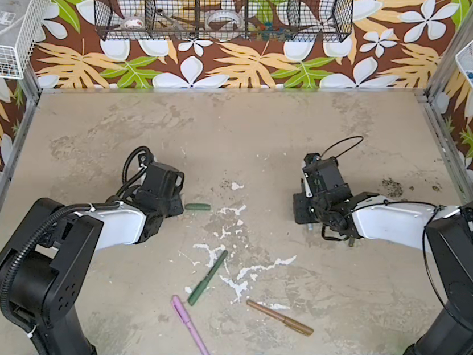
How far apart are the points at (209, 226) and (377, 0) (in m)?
0.687
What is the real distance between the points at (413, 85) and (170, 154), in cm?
76.7
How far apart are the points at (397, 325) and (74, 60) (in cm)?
102.1
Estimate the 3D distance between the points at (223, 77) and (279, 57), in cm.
17.4
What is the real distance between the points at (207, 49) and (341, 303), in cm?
70.9
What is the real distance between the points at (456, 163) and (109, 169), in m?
0.926
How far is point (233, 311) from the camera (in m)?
0.844
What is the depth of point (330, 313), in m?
0.840
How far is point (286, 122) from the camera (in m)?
1.176
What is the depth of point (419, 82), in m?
1.250
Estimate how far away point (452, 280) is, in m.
0.504
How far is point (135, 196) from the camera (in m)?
0.782
